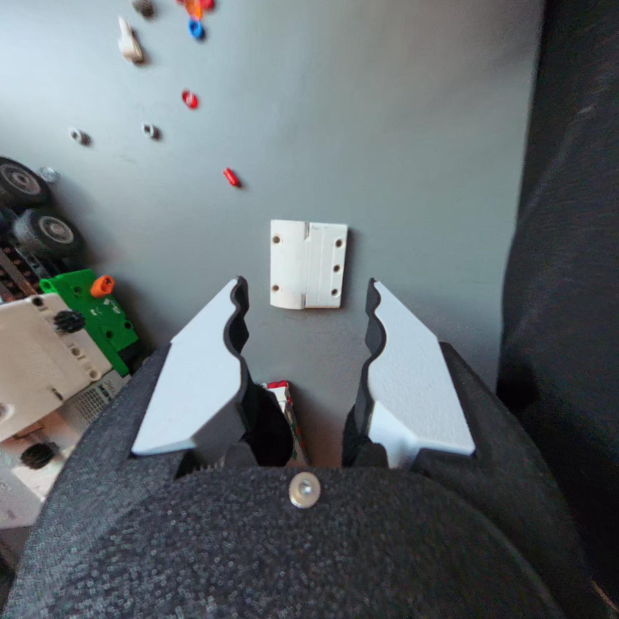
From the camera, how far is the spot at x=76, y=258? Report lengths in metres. About 0.188 metres.
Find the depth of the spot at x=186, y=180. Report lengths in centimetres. About 16.7 centimetres.
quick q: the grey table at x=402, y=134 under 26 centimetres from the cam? Yes.
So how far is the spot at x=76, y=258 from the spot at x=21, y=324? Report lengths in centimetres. About 7.8 centimetres.
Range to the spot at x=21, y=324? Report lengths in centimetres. About 13.0 centimetres.
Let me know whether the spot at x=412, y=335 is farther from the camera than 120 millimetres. No.
